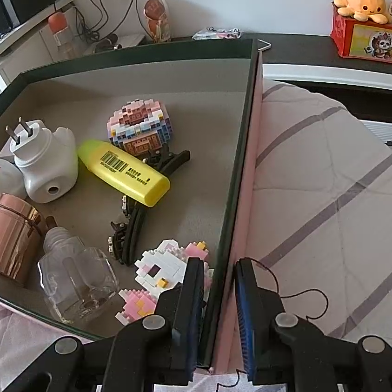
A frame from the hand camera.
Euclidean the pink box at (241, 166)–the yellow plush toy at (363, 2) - 95 centimetres
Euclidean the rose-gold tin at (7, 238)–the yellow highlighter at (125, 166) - 9 centimetres
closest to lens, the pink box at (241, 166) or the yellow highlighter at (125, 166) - the pink box
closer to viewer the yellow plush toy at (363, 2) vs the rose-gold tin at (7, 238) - the rose-gold tin
